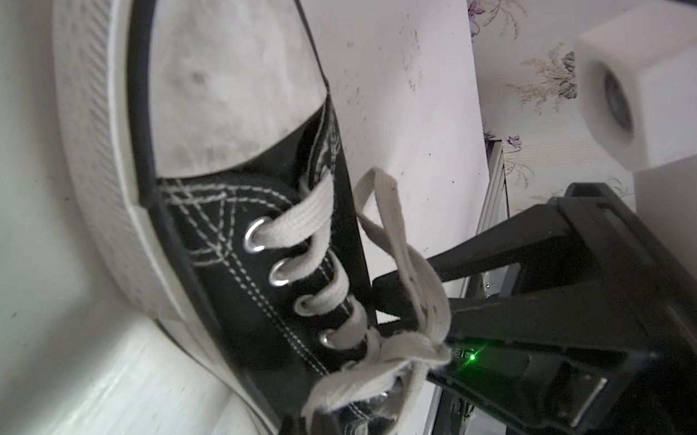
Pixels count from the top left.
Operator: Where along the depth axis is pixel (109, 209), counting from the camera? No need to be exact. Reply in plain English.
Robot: Close to 7 centimetres.
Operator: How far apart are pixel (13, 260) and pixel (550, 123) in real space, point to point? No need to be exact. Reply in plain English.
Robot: About 61 centimetres apart.
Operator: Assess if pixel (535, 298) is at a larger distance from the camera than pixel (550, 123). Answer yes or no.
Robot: no
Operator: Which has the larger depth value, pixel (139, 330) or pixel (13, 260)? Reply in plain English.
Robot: It's pixel (139, 330).
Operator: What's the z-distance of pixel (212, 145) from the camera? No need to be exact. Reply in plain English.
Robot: Approximately 8 centimetres.
